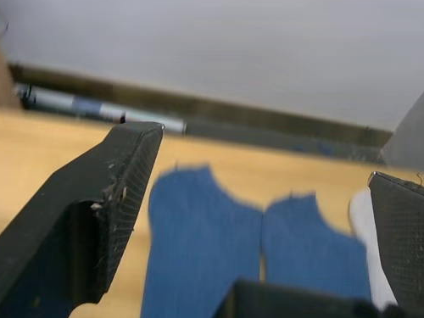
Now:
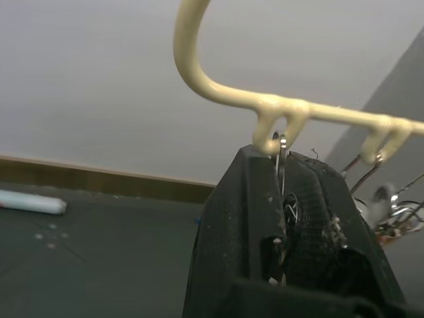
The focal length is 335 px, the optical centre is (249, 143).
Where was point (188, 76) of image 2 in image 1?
moved
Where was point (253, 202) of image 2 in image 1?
on the gripper
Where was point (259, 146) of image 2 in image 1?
moved
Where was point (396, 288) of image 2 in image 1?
on the gripper
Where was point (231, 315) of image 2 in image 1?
on the gripper
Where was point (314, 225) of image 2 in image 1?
on the gripper
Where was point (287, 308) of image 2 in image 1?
on the gripper
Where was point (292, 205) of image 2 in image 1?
on the gripper
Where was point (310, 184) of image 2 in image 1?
on the gripper
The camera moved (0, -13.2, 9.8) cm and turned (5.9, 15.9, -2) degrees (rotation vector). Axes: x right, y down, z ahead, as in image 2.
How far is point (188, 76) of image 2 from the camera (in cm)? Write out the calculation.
In image 1: it moved, so can't triangulate
Depth: about 9.3 cm
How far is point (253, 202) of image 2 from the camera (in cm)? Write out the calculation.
In image 1: it moves with the camera, so can't triangulate
Depth: about 6.7 cm
